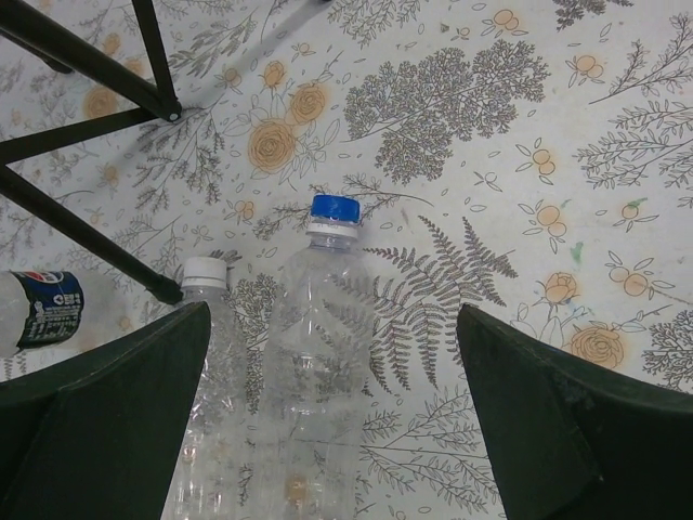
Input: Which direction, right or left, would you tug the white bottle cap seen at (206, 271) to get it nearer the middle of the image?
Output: right
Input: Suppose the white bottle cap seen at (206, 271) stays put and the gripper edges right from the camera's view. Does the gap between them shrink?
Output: no
